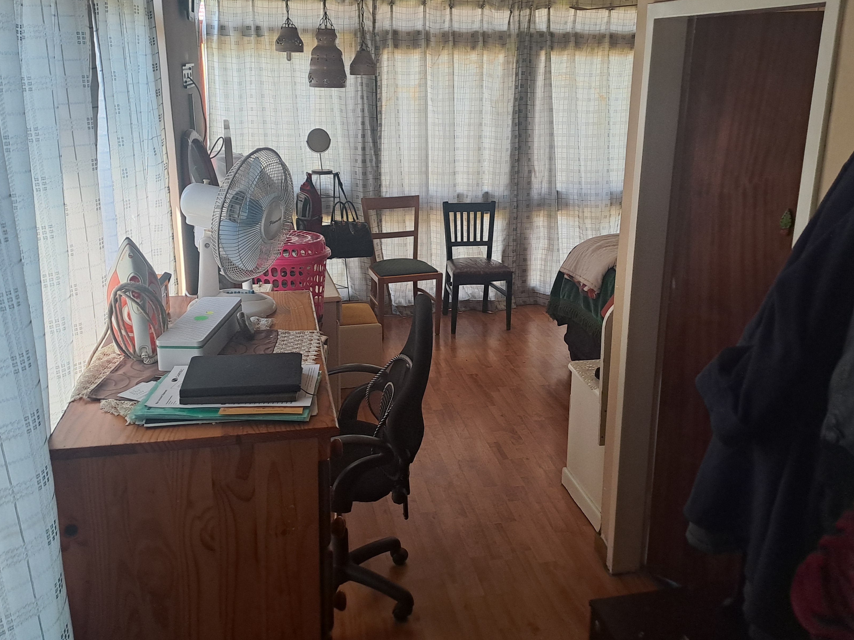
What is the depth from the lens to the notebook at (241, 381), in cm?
148.6
